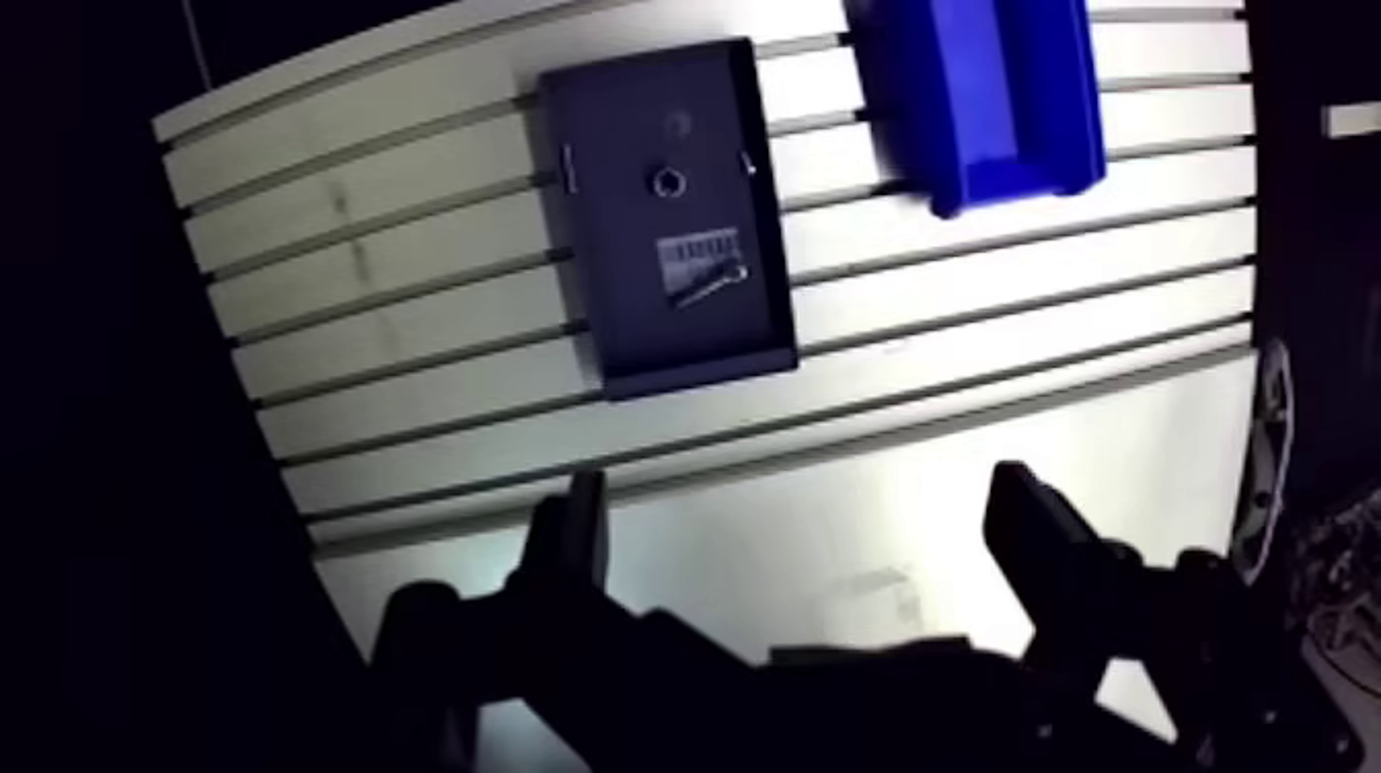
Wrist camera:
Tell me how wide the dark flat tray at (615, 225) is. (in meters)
About 0.141 m

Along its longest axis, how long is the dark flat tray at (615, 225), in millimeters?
About 210 mm

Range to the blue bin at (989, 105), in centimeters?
About 46.1 cm

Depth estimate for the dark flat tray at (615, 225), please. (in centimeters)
About 48.1 cm

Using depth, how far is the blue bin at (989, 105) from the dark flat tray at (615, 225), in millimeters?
About 258 mm

